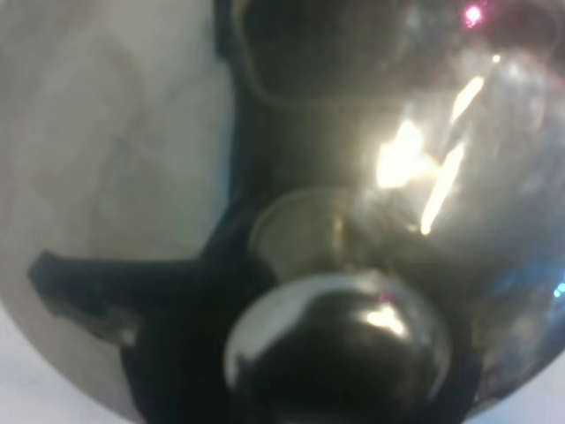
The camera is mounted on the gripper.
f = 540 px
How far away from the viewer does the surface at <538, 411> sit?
Approx. 22.1 cm.
